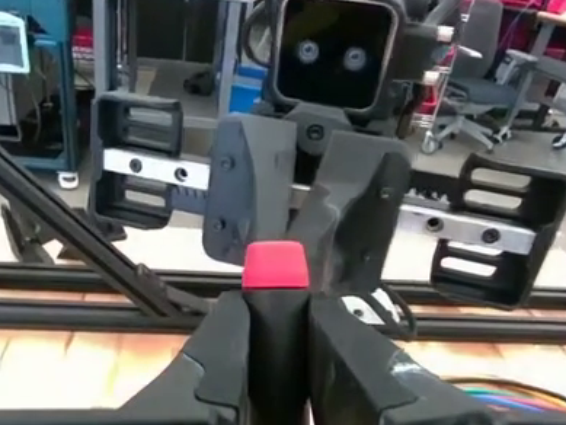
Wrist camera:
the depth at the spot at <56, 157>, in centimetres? About 219.3 centimetres.
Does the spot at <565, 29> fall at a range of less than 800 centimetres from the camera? Yes.
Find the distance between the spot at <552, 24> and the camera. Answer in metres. About 3.516 metres.
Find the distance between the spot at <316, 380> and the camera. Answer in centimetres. About 8.6 centimetres.
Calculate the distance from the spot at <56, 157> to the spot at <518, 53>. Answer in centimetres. About 329.1 centimetres.
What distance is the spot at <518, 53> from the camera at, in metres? About 3.648 metres.
